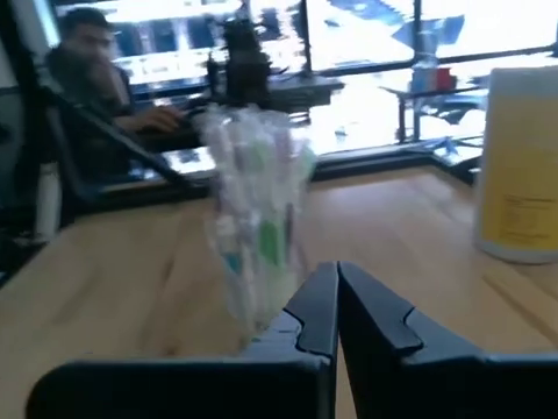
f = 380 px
Which of the two, the spot at (448, 277) or the spot at (464, 174), is further from the camera? Use a full sentence.
Given the spot at (448, 277) and the spot at (464, 174), the farther one from the lens is the spot at (464, 174).
What's the depth of the spot at (64, 139) in this frame? Use a full sentence.
The spot at (64, 139) has a depth from the camera of 720 millimeters.
Distance of the spot at (41, 80) from the lens? Use a full sentence.
The spot at (41, 80) sits 683 millimeters from the camera.
Check whether the distance from the camera to the spot at (533, 155) is below 200 millimeters. (yes/no)
no
Would you say the spot at (95, 347) is behind the spot at (238, 50), depth-wise, from the camera's view? (yes/no)
no
what's the real distance the spot at (464, 174) to the spot at (95, 347)
Use a full sentence.
The spot at (95, 347) lies at a distance from the spot at (464, 174) of about 590 millimeters.
